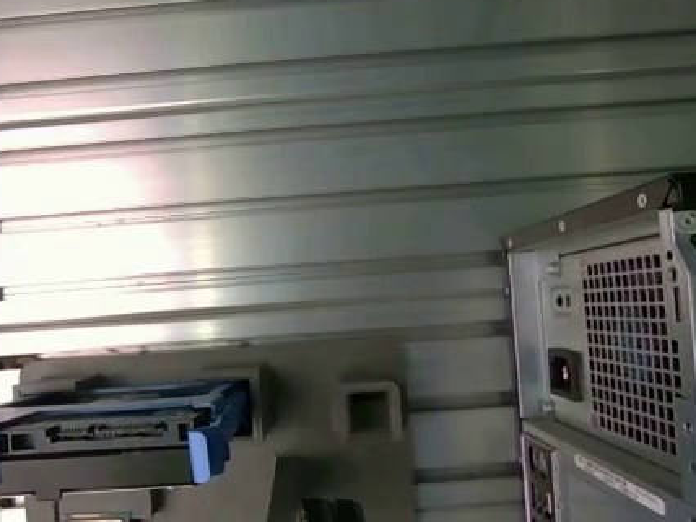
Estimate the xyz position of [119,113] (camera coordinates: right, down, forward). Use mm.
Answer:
(-134, -87, 368)

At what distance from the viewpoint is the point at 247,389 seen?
0.318m

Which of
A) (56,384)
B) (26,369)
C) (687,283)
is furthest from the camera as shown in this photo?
(26,369)

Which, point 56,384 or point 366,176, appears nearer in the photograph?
point 56,384

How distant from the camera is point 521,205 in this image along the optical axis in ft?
1.242

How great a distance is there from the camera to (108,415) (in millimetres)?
220

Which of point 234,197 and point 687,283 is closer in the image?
point 687,283

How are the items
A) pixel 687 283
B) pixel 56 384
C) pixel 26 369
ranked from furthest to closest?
pixel 26 369, pixel 56 384, pixel 687 283

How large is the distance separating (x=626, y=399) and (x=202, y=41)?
0.954 feet

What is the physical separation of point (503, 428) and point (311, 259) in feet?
0.473

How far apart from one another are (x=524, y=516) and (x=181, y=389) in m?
0.205

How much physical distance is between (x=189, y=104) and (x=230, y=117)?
2.5 centimetres

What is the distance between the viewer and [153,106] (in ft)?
1.213

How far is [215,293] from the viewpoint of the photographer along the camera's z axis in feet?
1.194

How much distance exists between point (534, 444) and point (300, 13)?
0.273m

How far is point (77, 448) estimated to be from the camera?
20.3 cm

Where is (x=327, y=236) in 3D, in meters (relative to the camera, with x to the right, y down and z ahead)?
(-0.012, -0.014, 0.370)

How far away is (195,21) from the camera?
0.375m

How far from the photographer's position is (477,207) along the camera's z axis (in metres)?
0.377

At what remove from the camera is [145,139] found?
36.8cm

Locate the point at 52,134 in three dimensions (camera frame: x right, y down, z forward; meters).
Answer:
(-0.173, -0.075, 0.365)

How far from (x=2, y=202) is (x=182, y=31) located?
14.6 cm

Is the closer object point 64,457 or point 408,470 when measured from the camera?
point 64,457
